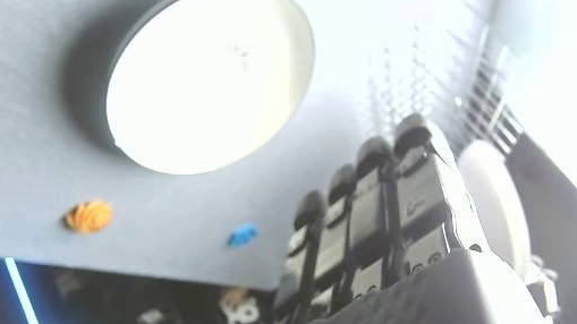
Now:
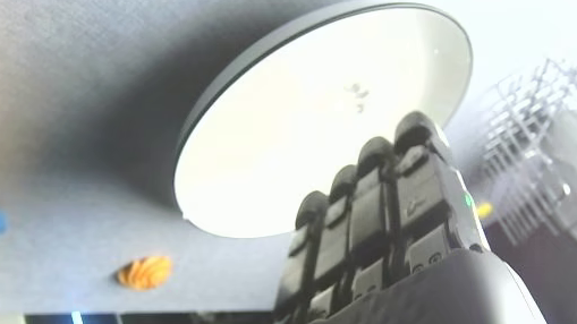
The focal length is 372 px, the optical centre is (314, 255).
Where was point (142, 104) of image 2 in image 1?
[81, 54]
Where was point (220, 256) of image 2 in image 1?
[155, 209]
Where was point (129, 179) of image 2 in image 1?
[73, 118]
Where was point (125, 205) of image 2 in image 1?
[70, 144]
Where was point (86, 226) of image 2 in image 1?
[40, 161]
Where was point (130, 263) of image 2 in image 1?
[76, 206]
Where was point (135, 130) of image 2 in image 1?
[77, 75]
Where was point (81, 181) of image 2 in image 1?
[37, 117]
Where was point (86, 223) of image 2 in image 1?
[40, 159]
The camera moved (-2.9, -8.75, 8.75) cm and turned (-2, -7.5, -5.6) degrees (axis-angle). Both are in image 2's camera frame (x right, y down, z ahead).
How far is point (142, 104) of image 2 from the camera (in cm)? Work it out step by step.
Match in image 1: (81, 54)
Lens distortion: small
Corrected for the turn = (81, 54) rotated by (2, 7.5, 5.6) degrees = (160, 32)
Shift in y = 32 - 104 = -72 px
Pixels from centre = 32 - 255 = -223 px
Depth = (focal length × move down - pixels from centre × move ahead) / shift = (372 × (-8.75) - (-223) × 8.75) / (-72) = (-3255 - (-1951.25)) / (-72) = -1303.75 / (-72) = 18.1 cm
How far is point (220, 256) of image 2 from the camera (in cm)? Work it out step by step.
Match in image 1: (155, 209)
Lens distortion: small
Corrected for the turn = (155, 209) rotated by (2, 7.5, 5.6) degrees = (215, 186)
Shift in y = 186 - 256 = -70 px
Pixels from centre = 186 - 255 = -69 px
Depth = (focal length × move down - pixels from centre × move ahead) / shift = (372 × (-8.75) - (-69) × 8.75) / (-70) = (-3255 - (-603.75)) / (-70) = -2651.25 / (-70) = 37.9 cm
